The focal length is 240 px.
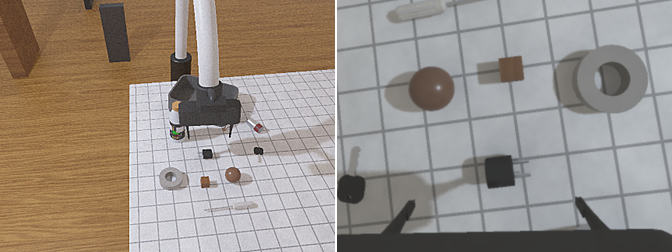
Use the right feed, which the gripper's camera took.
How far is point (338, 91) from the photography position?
9.75 inches

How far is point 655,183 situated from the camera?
0.252 m

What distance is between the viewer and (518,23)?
0.775 ft

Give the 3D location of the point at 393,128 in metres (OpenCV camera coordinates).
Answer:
(-0.117, 0.001, 0.251)

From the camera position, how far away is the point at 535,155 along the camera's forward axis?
251mm

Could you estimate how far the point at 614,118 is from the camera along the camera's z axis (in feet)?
0.806

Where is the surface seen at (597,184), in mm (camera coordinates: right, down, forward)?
(90, 54, 253)

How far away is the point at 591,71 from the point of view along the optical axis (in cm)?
22.2

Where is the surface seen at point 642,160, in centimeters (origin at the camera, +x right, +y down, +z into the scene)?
(13.3, 3.1, 25.0)

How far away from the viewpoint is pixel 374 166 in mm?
256

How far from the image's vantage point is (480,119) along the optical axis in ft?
0.814

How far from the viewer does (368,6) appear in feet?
0.776
